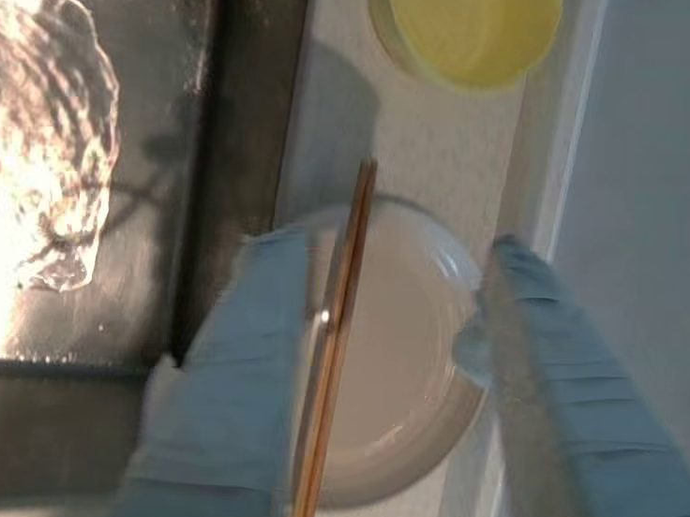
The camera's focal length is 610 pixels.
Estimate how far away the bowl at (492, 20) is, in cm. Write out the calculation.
Physical size ≈ 11.7 cm
Endpoints: (372, 20), (560, 20)
Size in pixels = 560 − 372 = 188 px
Depth = focal length × physical size ÷ size in pixels = 610 × 11.7 ÷ 188 = 38.0 cm
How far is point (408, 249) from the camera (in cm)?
39.1
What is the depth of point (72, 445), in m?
0.443
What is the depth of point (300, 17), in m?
0.371
